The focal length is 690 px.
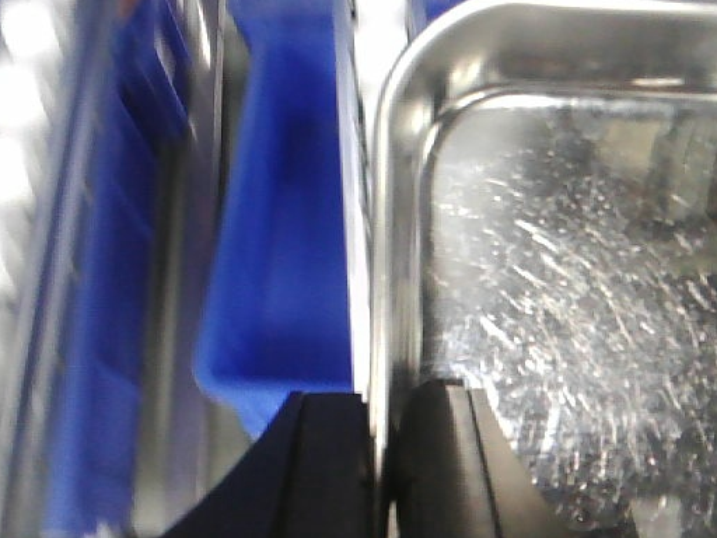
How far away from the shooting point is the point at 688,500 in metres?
0.155

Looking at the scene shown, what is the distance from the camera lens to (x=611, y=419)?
0.158m

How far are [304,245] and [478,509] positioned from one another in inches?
29.53

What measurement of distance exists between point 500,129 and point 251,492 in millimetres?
117

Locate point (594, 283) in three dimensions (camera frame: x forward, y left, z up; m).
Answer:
(0.167, -0.057, -0.004)

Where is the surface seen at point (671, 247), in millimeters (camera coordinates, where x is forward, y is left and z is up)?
(171, -78, 5)

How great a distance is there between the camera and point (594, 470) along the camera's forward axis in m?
0.155

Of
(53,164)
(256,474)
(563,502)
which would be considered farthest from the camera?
(53,164)

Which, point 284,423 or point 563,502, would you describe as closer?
point 284,423

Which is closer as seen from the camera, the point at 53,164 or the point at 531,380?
the point at 531,380

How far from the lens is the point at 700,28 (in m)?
0.155

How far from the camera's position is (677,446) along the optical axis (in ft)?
0.517

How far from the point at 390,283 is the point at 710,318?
3.17 inches

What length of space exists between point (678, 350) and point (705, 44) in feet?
0.238

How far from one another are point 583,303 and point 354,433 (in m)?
0.087

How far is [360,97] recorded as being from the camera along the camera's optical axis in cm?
28.5

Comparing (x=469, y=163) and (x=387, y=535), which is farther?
(x=469, y=163)

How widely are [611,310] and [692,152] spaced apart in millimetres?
48

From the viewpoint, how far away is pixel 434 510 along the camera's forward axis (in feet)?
0.274

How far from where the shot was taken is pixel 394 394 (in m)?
0.129

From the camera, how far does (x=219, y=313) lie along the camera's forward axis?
0.500m

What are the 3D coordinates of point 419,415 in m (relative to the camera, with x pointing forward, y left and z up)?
(0.107, -0.009, -0.022)

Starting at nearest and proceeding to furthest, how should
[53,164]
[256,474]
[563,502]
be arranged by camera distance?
[256,474] < [563,502] < [53,164]
